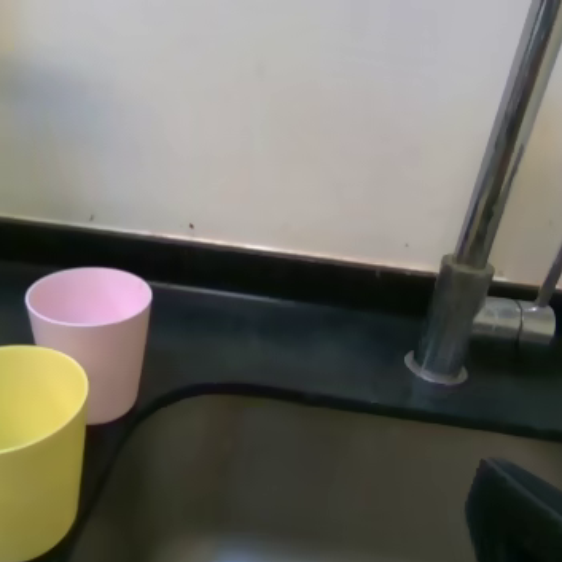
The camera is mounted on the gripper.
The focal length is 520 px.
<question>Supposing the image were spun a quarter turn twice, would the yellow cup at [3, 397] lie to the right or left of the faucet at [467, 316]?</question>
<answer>Right</answer>
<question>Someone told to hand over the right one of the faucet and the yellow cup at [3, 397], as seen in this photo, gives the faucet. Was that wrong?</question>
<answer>No</answer>
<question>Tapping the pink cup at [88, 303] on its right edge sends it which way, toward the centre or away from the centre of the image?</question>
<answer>Away from the centre</answer>
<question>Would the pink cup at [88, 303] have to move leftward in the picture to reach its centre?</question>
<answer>No</answer>
